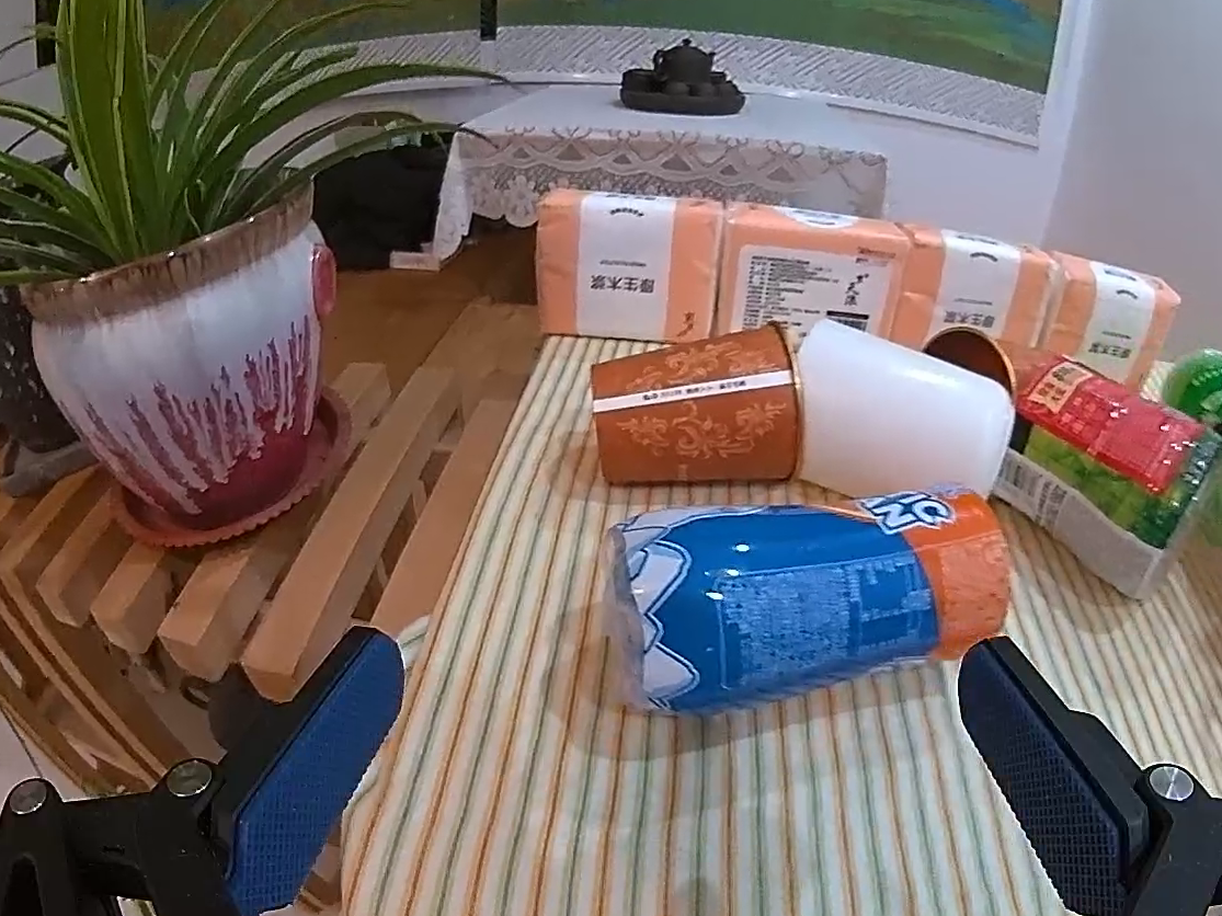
Prompt: If this photo were placed immediately to the left of another photo, would the striped cloth near <821, 852> be closer to the join than to this photo's outer edge?
a: no
b: yes
Response: b

Prompt: If a caption for this image read 'the white cup near <888, 416> is on the left, the potted plant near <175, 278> is on the right', would the caption contain an error?
a: yes
b: no
Response: a

Prompt: In the picture, is moving to the striped cloth near <821, 852> from the centre a move towards or away from the right edge?
a: towards
b: away from
Response: a

Prompt: Nudge the orange patterned cup near <699, 412> a little rightward in the picture: are the potted plant and the orange patterned cup near <699, 412> then further apart or closer together?
a: closer together
b: further apart
Response: b

Prompt: After a horizontal flip of the picture, which one should I tell a viewer is the rightmost, the white cup near <888, 416> or the orange patterned cup near <699, 412>?
a: the white cup
b: the orange patterned cup
Response: b

